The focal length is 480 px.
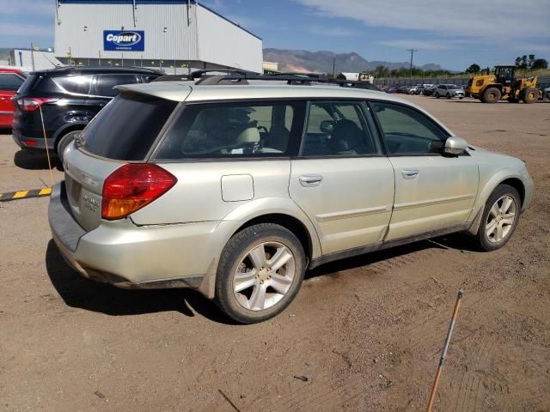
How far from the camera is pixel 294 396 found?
8.96 ft

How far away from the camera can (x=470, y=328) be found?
3482mm

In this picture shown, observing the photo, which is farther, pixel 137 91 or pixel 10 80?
pixel 10 80

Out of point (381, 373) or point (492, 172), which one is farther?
point (492, 172)

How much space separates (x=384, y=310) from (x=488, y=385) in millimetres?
1006

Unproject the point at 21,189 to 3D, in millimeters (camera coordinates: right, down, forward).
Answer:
(-3792, -250, 7121)

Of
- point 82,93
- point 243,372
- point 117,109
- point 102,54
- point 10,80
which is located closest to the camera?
point 243,372

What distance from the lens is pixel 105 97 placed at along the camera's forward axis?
8.08 meters

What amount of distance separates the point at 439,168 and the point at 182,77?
2.41m

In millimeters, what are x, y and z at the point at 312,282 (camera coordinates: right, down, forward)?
(327, 673, 4176)

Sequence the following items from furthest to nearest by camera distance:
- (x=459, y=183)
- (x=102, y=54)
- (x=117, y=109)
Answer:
1. (x=102, y=54)
2. (x=459, y=183)
3. (x=117, y=109)

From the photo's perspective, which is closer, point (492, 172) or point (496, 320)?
point (496, 320)

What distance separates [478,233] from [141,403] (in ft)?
12.0

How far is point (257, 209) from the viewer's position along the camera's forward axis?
317 centimetres

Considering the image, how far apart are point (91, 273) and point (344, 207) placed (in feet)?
6.09

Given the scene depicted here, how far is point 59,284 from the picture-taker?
396 cm

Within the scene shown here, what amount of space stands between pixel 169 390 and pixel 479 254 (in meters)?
3.55

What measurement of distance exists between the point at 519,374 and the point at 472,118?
21.4 metres

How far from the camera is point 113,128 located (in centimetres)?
336

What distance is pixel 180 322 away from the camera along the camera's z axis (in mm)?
3465

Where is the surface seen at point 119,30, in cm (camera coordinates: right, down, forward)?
(-1484, -1672, 4538)

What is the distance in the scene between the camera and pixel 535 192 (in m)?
7.48

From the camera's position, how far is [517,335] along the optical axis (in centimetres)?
341
